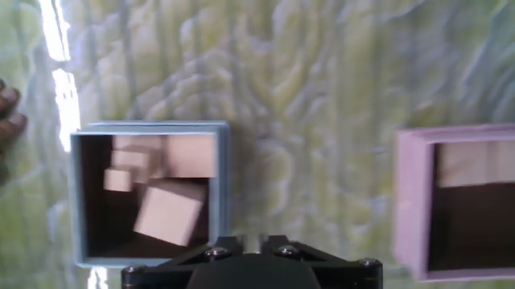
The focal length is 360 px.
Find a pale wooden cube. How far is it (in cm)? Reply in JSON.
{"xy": [174, 199], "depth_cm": 38.7}
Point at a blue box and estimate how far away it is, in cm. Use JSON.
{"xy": [97, 252], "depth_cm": 41.7}
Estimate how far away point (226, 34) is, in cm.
42.6
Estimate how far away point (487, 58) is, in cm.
42.4
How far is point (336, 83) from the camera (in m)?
0.43
